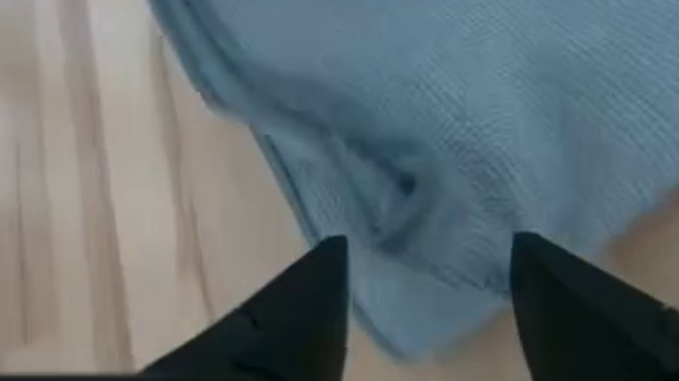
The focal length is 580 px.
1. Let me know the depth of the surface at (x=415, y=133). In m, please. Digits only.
0.166
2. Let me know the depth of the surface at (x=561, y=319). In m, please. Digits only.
0.081
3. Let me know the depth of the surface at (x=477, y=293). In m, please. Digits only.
0.154
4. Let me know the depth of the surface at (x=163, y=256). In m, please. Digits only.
0.242
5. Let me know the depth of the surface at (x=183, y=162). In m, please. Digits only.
0.245
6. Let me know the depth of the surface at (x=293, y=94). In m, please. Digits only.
0.191
